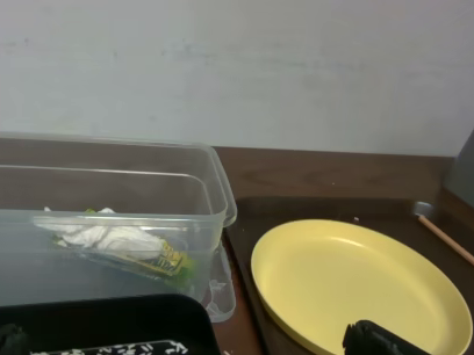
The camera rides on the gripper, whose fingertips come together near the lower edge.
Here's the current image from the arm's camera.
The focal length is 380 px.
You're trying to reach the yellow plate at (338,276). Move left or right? right
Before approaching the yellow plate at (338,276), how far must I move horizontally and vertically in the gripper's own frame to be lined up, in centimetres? right 14.6cm; down 14.4cm
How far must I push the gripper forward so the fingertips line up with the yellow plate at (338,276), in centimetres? around 22.4cm
